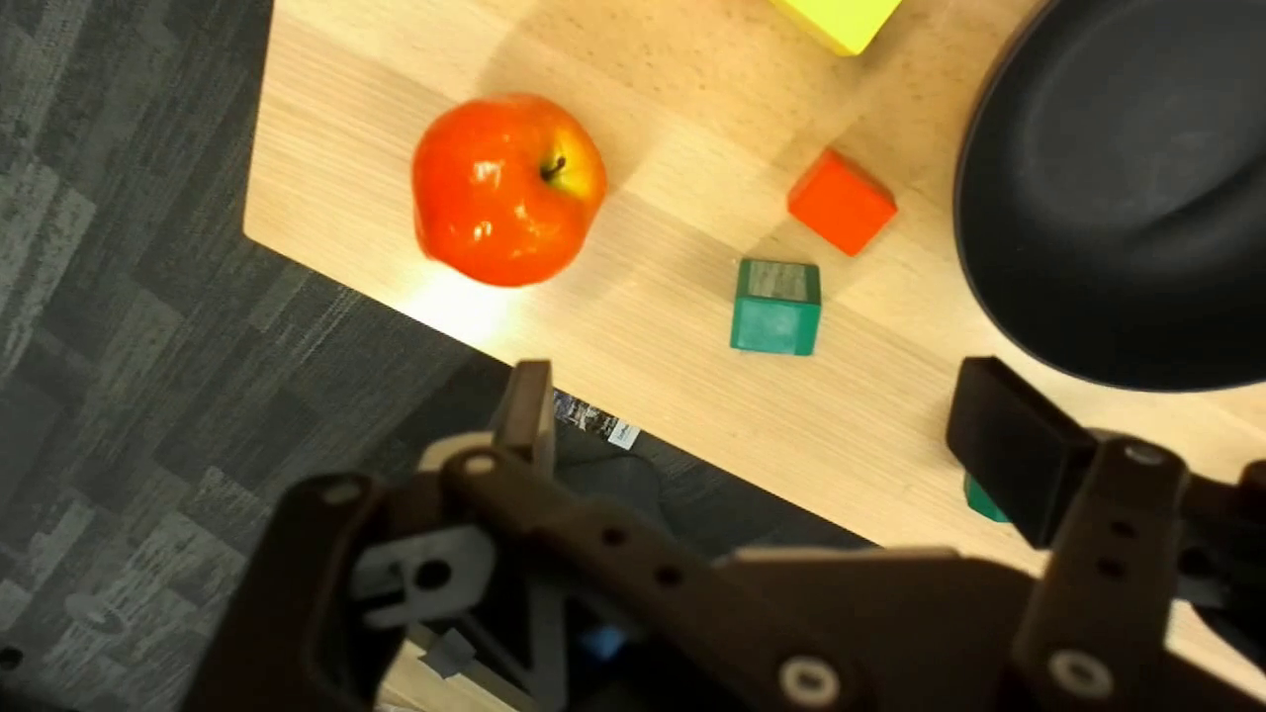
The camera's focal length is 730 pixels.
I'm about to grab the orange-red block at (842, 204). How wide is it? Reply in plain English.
To grasp the orange-red block at (842, 204), the gripper must open about 4.0 cm.
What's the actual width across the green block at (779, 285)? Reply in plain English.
To fit around the green block at (779, 285), the fingers should spread 3.6 cm.
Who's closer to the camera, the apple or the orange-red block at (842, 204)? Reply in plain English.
The nearer to the camera, of the apple and the orange-red block at (842, 204), is the apple.
